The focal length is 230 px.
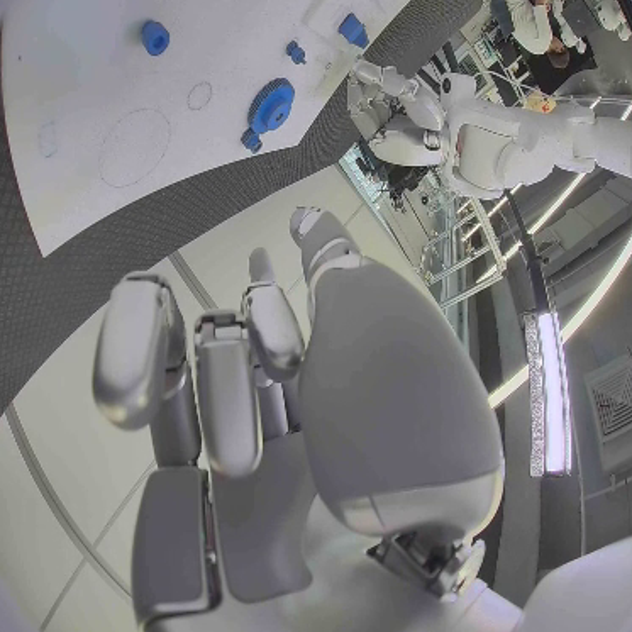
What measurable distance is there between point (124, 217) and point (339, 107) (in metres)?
0.385

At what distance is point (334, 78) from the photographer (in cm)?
25.5

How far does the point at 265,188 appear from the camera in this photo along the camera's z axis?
16.86 inches

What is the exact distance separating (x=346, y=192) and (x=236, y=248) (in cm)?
74.9

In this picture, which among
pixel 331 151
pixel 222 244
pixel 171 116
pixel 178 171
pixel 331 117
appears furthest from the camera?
pixel 222 244

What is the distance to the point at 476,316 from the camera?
7.961 feet

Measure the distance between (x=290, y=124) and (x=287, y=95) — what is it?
0.094 meters

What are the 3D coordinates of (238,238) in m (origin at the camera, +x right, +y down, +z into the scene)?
(-0.391, -0.306, 1.078)

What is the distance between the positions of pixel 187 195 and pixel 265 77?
0.463 ft

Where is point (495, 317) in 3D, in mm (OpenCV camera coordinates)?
(2046, 50, 2132)

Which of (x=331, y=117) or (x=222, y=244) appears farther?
(x=222, y=244)

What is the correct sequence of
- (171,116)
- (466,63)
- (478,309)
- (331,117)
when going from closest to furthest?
1. (171,116)
2. (331,117)
3. (466,63)
4. (478,309)

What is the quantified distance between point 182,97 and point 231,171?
0.157m

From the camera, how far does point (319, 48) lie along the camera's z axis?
0.589 feet

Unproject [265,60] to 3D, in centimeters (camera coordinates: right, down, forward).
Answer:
(-4.9, -18.3, 15.2)

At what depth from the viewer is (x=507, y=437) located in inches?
55.61

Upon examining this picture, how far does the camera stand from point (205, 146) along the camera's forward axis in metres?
0.194

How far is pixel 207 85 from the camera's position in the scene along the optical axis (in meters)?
0.134

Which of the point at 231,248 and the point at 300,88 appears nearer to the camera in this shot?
the point at 300,88

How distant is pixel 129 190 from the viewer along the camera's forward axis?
0.493ft

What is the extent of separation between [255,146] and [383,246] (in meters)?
1.196

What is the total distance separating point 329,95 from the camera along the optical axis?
293 mm

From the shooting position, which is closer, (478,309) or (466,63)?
(466,63)
